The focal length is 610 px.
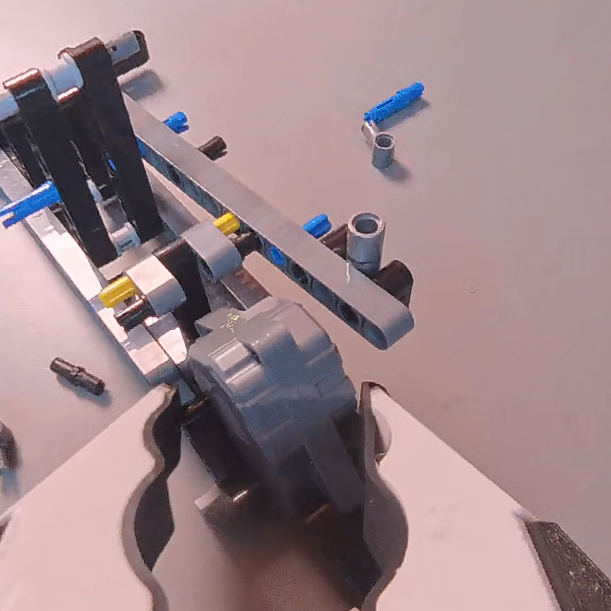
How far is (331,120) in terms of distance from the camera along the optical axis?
0.239 metres

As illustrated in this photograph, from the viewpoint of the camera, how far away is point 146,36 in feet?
0.857

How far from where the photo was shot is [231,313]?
5.53 inches

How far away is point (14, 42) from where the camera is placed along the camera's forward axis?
0.843ft

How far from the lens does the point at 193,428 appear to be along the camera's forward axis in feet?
0.459

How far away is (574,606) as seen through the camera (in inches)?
2.91
